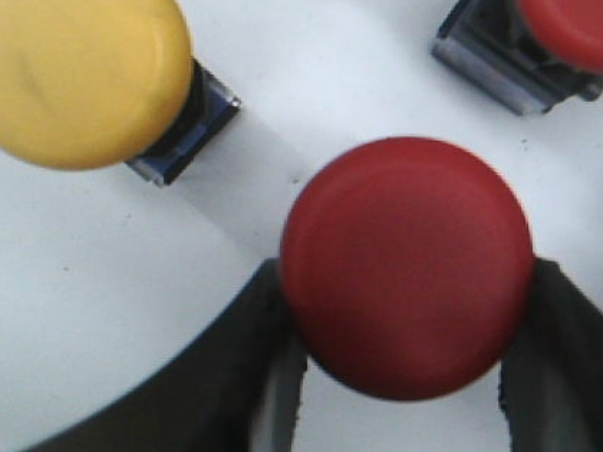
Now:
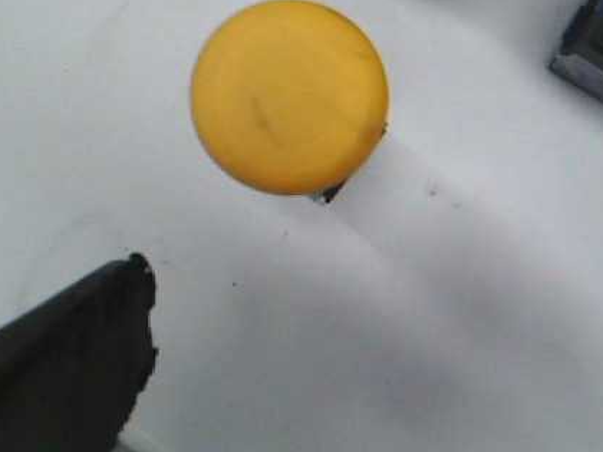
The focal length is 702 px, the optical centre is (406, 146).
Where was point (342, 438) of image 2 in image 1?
hidden
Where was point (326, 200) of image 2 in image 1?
[165, 181]
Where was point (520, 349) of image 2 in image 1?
hidden
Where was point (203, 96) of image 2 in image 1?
out of view
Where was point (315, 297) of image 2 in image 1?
[155, 286]
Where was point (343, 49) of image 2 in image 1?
[137, 6]
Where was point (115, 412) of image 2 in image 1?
on the gripper
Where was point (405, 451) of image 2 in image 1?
out of view
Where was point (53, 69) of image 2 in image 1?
out of view
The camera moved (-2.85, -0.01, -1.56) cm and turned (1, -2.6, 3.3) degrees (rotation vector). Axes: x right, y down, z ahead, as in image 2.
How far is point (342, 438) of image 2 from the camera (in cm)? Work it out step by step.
Same point in image 1: hidden, so can't triangulate
Estimated depth ≈ 20.1 cm
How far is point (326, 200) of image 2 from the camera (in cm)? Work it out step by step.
Same point in image 1: (165, 181)
Lens distortion: small
Without the rotation = (165, 181) rotated by (-1, 2.6, -3.3) degrees = (203, 205)
Shift in x = 203 - 326 = -123 px
Pixels from centre = 203 - 406 = -203 px
Depth = (focal length × move right - pixels from centre × move ahead) / shift = (702 × (-2.85) - (-203) × (-1.56)) / (-123) = (-2000.7 - 316.68) / (-123) = -2317.38 / (-123) = 18.8 cm
